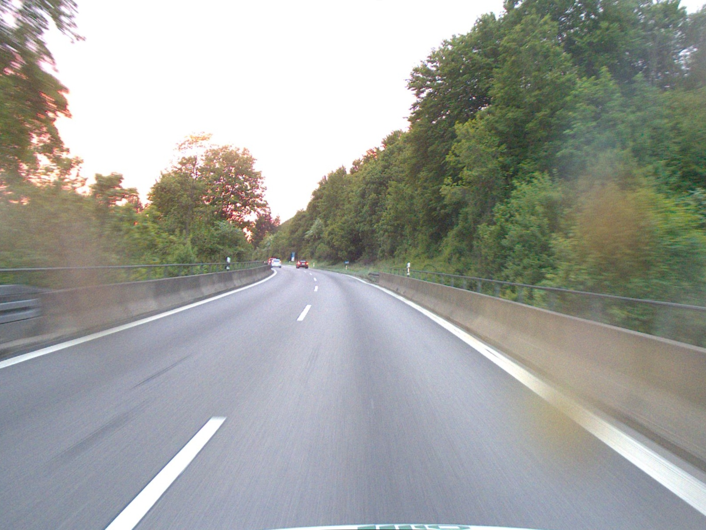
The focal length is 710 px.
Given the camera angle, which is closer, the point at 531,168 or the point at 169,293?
the point at 169,293

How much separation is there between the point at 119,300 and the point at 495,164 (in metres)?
33.6

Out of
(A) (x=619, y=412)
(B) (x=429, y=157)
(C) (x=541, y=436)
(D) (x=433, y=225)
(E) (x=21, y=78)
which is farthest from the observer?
(D) (x=433, y=225)

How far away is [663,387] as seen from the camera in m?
6.73

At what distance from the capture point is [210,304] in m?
23.3

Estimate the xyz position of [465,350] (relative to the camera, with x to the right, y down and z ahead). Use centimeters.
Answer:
(198, 143, 1252)

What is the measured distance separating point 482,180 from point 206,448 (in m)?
42.1

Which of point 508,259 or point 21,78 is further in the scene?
point 508,259

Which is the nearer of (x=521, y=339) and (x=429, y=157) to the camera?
(x=521, y=339)

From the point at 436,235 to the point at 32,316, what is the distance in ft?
191

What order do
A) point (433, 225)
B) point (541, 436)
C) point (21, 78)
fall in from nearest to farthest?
1. point (541, 436)
2. point (21, 78)
3. point (433, 225)

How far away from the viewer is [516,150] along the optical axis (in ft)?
178

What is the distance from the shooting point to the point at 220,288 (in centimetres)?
3132

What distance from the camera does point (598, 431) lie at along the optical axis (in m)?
6.56

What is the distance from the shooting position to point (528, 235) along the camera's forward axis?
36089 mm

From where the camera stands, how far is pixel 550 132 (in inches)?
2166

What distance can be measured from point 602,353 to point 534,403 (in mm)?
1216

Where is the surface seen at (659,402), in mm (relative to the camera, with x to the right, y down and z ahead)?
(2891, 1236, 6638)

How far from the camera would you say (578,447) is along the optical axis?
6081mm

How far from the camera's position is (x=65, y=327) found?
545 inches

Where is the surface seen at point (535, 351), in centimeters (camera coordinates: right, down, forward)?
(282, 128, 1097)

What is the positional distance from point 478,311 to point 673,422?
10.4 meters

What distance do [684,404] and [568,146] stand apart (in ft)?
122
